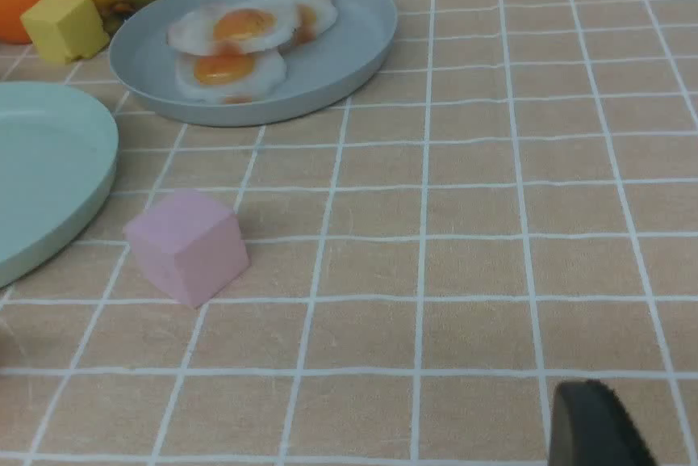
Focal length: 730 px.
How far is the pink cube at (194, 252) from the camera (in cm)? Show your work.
Physical size: about 4.7 cm
Endpoints: (159, 201), (220, 289)
Size in pixels = sqrt((220 - 159)^2 + (289 - 201)^2) = 107 px
Distance = focal length * physical size / size in pixels = 730 * 4.7 / 107 = 32.1 cm
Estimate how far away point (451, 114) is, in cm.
42.1
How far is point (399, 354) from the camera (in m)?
0.296
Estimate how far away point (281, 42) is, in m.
0.460
